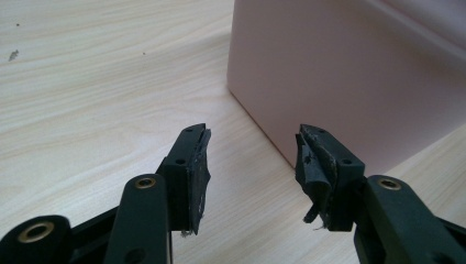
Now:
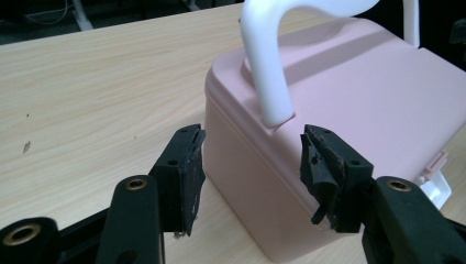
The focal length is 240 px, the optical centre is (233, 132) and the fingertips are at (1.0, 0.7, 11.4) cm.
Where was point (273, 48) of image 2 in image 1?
out of view
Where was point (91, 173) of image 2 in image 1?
[89, 86]
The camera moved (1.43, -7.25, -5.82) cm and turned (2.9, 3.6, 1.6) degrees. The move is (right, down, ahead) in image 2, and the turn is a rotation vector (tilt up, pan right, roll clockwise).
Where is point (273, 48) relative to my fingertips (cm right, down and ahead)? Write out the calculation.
Match in image 1: out of view, so can't triangulate
Depth ≈ 13.2 cm
Right of the camera = (x - centre x) * depth / focal length = (273 - 233) * 13.2 / 240 = 2.2 cm
Down from the camera = (y - centre y) * depth / focal length = (48 - 132) * 13.2 / 240 = -4.6 cm
Offset = (right, down, depth) - fingertips = (2.2, -4.6, 13.2) - (1.0, 0.7, 11.4) = (1.2, -5.3, 1.8) cm
Between the fingers? no
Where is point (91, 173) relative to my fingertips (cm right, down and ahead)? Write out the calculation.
Match in image 1: (89, 86)
Lens distortion: small
Without the rotation = (89, 86) rotated by (-2.9, -3.6, -1.6) degrees = (68, 101)
Shift in y = 101 - 173 = -72 px
Pixels from centre = 101 - 132 = -31 px
Depth = (focal length * move down - pixels from centre * move ahead) / shift = (240 * (-7.25) - (-31) * (-5.82)) / (-72) = (-1740 - 180.42) / (-72) = -1920.42 / (-72) = 26.7 cm
Right of the camera = (x - centre x) * depth / focal length = (91 - 233) * 26.7 / 240 = -15.8 cm
Down from the camera = (y - centre y) * depth / focal length = (173 - 132) * 26.7 / 240 = 4.6 cm
Offset = (right, down, depth) - fingertips = (-15.8, 4.6, 26.7) - (1.0, 0.7, 11.4) = (-16.8, 3.9, 15.3) cm
Between the fingers? no
